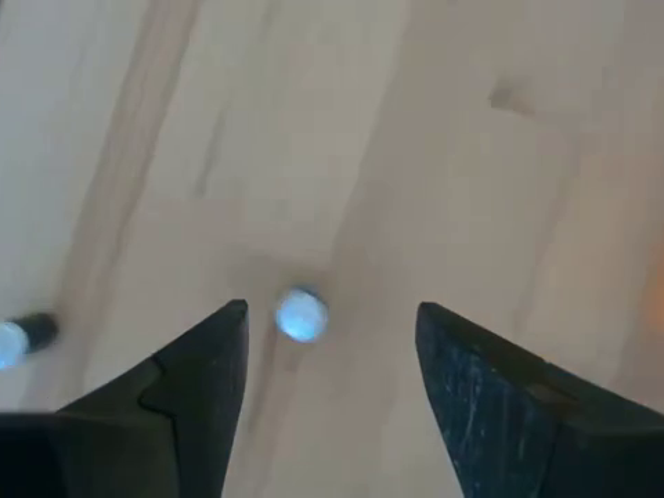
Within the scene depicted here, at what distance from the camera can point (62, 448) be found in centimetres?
3.4

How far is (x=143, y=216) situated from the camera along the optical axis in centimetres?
20.0

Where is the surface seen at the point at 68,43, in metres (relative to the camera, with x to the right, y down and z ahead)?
(-0.122, -0.095, 0.197)

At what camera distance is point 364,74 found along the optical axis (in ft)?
0.681

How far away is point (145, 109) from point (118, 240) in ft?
0.201

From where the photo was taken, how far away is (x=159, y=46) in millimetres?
200

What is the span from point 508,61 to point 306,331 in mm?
153

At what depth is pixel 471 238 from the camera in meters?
0.212

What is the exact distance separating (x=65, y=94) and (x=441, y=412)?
0.678 feet

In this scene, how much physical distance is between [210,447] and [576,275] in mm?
195

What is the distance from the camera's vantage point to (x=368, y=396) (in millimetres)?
209

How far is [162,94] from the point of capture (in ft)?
0.658

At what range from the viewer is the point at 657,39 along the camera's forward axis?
8.54 inches

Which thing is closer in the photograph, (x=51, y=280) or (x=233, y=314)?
(x=233, y=314)

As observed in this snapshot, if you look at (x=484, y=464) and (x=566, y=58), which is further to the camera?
(x=566, y=58)

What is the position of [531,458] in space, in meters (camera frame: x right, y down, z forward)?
(0.028, 0.030, 0.067)
